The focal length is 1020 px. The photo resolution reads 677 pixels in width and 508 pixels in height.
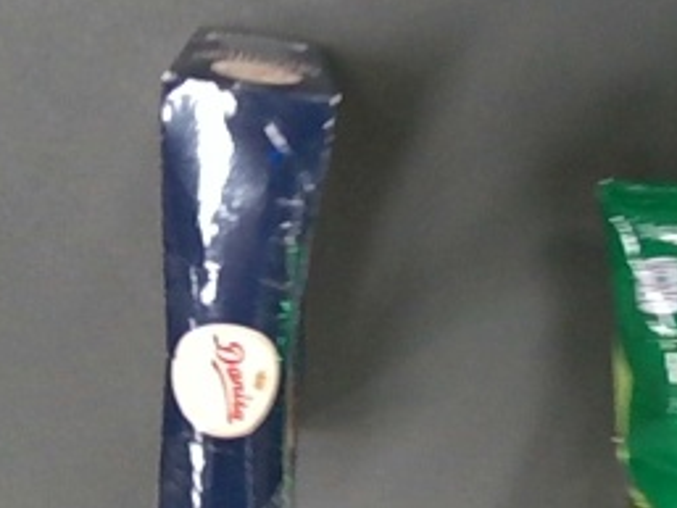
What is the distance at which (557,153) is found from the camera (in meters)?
0.346

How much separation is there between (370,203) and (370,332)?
0.155ft

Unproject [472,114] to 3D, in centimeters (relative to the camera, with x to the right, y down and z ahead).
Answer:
(4.5, -4.6, 34.0)

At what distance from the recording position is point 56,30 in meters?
0.325

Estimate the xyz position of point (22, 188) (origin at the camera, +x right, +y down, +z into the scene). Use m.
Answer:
(-0.102, -0.021, 0.339)

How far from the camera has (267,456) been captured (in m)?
0.271

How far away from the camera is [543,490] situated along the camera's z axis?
1.257 feet

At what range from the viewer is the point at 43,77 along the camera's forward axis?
32.9 cm

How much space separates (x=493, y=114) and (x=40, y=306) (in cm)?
16.5

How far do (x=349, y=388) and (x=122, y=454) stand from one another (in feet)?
0.275

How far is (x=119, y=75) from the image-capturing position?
1.082ft

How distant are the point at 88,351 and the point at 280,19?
0.427ft

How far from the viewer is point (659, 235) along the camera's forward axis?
29.8 cm

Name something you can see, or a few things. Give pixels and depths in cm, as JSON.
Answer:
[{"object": "cookie box", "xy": [235, 332], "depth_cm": 25.9}]

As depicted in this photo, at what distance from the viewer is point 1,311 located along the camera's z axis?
0.350 m
